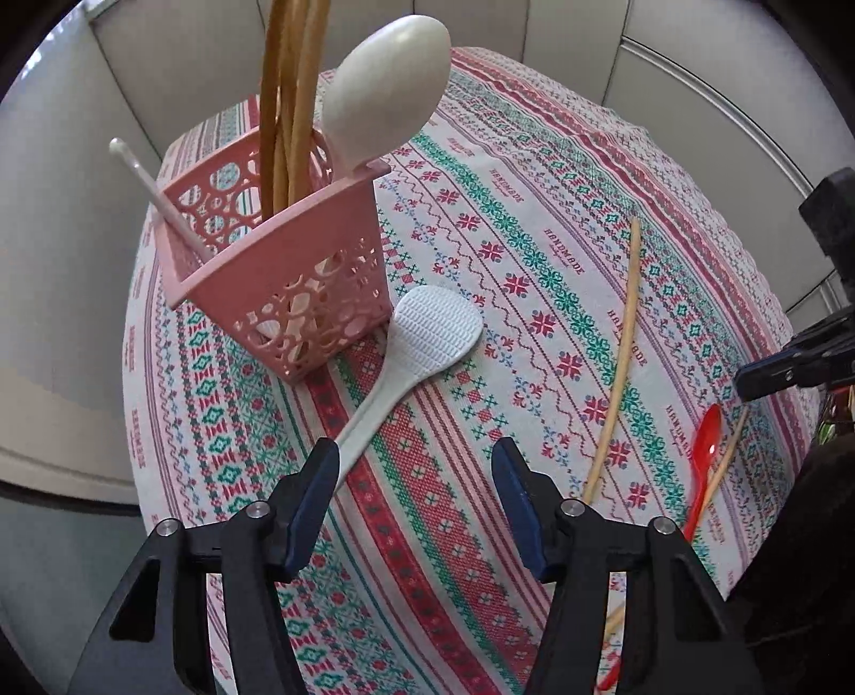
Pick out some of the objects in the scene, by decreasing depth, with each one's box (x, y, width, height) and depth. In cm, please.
- white rice paddle: [336, 286, 147, 203], 16.9 cm
- pink plastic basket: [156, 129, 236, 255], 10.8 cm

